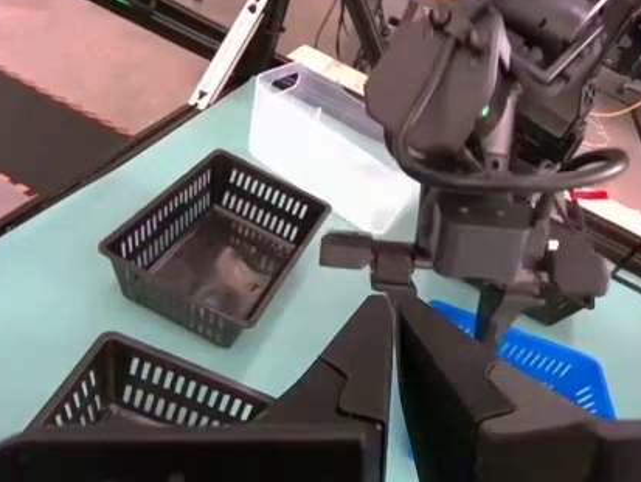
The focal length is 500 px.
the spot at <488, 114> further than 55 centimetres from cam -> no
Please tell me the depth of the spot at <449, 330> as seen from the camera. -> 8.5 centimetres
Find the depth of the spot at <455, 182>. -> 22.5 centimetres
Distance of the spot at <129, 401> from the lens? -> 30.5 centimetres
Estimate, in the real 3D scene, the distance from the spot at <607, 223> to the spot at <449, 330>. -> 67.4 centimetres
